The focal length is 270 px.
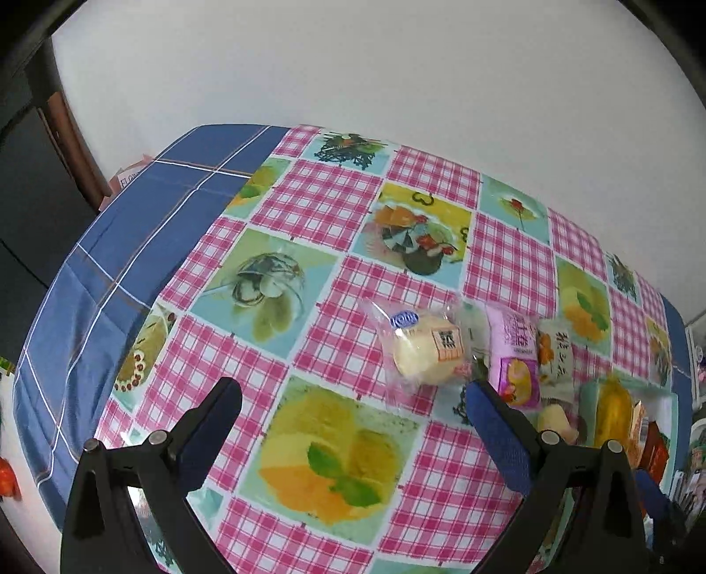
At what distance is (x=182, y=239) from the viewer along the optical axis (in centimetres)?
28.4

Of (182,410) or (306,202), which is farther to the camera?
(306,202)

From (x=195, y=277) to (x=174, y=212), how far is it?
13.7cm

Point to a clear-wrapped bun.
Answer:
(426,351)

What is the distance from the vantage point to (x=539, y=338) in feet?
0.73

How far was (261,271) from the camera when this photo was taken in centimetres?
26.5

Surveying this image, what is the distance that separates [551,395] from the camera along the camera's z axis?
0.20 m

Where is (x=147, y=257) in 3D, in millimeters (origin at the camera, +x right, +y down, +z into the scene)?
(-260, -58, 270)

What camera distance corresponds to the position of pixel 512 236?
0.964ft

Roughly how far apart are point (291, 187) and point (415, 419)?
296mm

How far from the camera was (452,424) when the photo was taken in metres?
0.20

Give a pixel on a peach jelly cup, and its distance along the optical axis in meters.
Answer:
(557, 420), 0.175 meters

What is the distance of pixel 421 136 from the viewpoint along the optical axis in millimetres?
332

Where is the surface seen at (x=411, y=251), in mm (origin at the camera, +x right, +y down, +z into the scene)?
(63, -55, 278)

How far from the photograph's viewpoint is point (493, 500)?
168mm

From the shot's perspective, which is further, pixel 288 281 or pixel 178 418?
pixel 288 281

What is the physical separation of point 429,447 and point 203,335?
0.23 meters

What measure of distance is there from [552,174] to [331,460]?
0.45 metres

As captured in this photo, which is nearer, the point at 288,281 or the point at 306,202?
the point at 288,281

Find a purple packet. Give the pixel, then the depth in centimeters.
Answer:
(516, 358), 19.5 centimeters

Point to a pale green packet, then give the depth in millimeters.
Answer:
[556, 353], 213 millimeters
